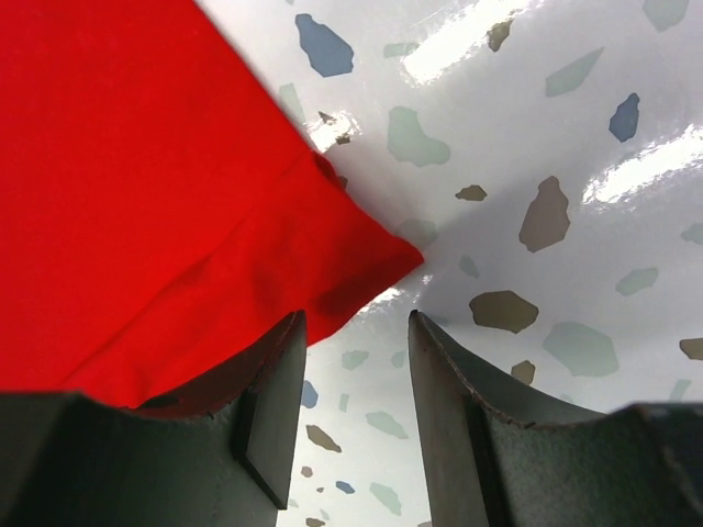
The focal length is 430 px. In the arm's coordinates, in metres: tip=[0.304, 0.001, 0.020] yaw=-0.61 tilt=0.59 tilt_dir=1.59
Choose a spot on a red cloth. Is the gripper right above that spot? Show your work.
Red cloth: at (171, 219)
Going straight down, the gripper lands at: (367, 307)
Gap right in the picture ≈ -0.083 m
Gap up in the picture ≈ 0.025 m
Picture right, in the arm's axes = (cos(yaw), sin(yaw)) = (cos(-0.61), sin(-0.61)) = (0.820, -0.573)
Picture up, in the arm's axes = (-sin(yaw), cos(yaw)) = (0.573, 0.820)
Move = gap right × picture right + gap up × picture up = -0.083 × (0.820, -0.573) + 0.025 × (0.573, 0.820) = (-0.054, 0.068) m
Target = tip + move = (0.304, 0.001) + (-0.054, 0.068) = (0.250, 0.069) m
Length of the move = √((-0.054)² + 0.068²) = 0.087 m
Lined up (within 0.02 m)? 0.087 ≥ 0.02, so no
